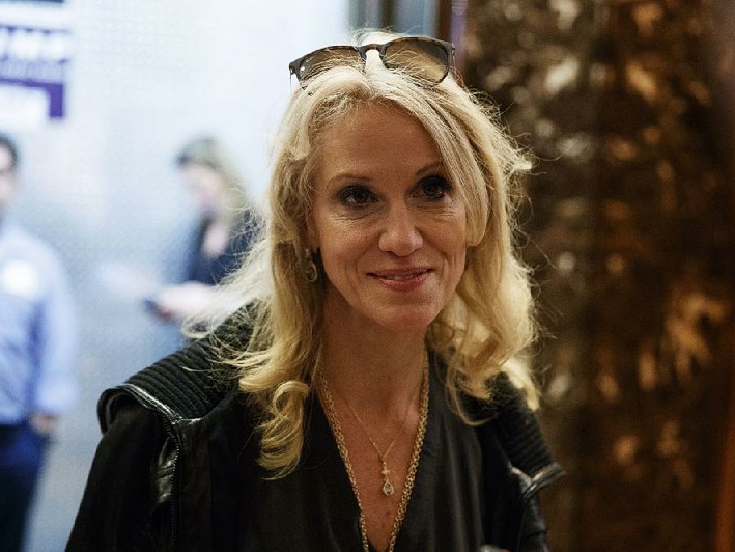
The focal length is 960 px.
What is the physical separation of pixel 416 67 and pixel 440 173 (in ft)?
0.58

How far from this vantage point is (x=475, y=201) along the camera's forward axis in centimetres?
152

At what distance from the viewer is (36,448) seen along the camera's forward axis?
9.06ft

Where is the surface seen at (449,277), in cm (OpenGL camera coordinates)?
(13, 0, -152)

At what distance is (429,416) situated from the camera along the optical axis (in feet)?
5.45

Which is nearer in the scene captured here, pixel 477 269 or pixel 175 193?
pixel 477 269

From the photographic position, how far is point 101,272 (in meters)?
2.90

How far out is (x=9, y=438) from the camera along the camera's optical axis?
8.91 feet

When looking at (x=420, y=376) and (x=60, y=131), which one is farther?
(x=60, y=131)

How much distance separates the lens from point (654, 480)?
289cm

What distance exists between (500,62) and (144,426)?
1.73 meters

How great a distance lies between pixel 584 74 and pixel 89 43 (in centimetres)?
145

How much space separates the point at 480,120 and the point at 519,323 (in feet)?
1.36

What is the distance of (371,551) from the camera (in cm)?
150

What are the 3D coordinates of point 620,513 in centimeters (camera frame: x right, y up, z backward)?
(76, -71, -288)

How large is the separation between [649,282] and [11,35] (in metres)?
1.97

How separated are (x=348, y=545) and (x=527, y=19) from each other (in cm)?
179

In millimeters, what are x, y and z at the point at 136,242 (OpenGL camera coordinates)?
(-703, 103, -2938)

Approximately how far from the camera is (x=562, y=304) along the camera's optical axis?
2.83 metres

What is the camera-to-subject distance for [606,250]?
9.30 ft
